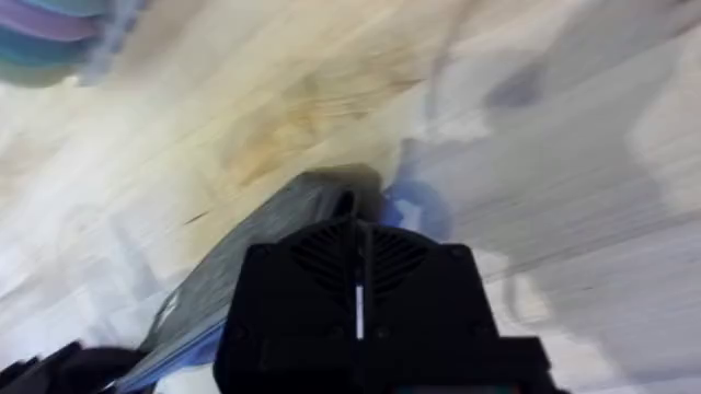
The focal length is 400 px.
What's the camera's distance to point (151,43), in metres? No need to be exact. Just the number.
0.34
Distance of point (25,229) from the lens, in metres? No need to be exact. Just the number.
0.49
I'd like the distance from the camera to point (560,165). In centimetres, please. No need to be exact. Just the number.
23
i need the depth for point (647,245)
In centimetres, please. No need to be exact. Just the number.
22
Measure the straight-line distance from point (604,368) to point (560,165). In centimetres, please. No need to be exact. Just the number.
13
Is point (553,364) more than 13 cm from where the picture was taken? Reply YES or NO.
YES.
